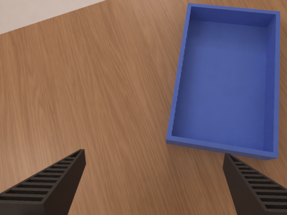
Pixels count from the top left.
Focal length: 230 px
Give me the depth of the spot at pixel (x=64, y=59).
about 268 mm
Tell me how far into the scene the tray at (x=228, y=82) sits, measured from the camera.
about 236 mm
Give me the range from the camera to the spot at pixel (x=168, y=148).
about 224 mm
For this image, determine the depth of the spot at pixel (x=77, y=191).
about 221 mm
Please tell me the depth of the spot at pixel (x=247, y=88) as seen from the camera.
about 232 mm
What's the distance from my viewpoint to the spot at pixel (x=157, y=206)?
about 209 mm
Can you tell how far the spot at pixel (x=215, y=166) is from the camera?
about 215 mm
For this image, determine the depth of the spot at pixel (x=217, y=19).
about 255 mm
